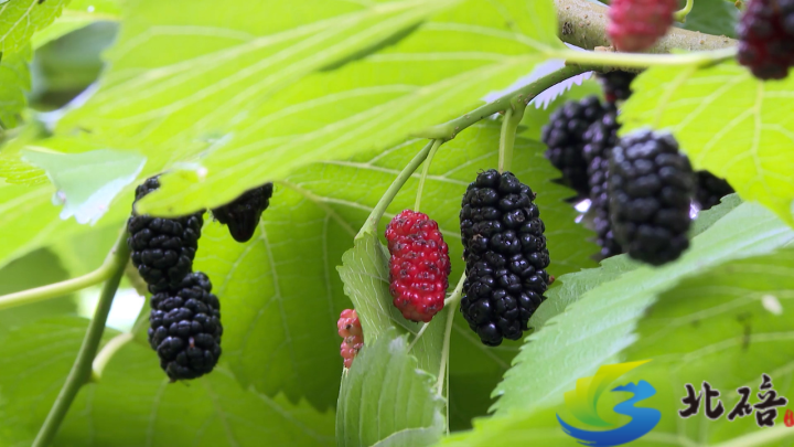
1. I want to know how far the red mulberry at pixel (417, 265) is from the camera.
18.3 cm or so.
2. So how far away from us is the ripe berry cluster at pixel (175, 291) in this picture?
The ripe berry cluster at pixel (175, 291) sits about 21.7 cm away.
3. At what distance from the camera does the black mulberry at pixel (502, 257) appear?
18.2 cm, roughly.
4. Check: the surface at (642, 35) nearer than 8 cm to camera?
no
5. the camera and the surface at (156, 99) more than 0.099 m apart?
yes
